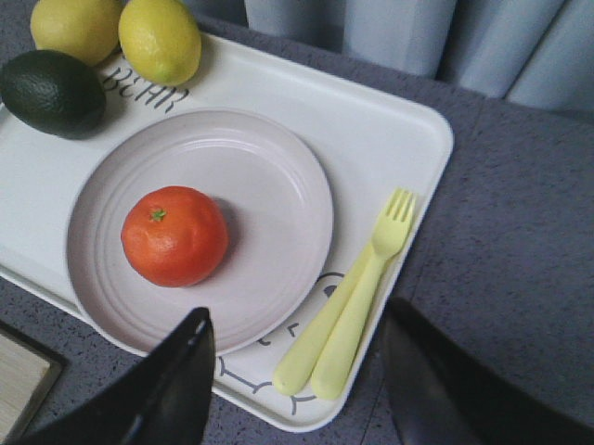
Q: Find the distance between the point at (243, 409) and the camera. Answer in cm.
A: 30.5cm
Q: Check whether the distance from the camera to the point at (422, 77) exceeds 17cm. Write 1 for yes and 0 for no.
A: 1
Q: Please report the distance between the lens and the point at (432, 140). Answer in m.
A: 0.372m
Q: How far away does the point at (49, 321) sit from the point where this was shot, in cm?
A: 34.1cm
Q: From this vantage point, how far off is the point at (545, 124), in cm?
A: 37.8cm
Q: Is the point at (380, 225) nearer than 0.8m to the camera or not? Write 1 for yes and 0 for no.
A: 1
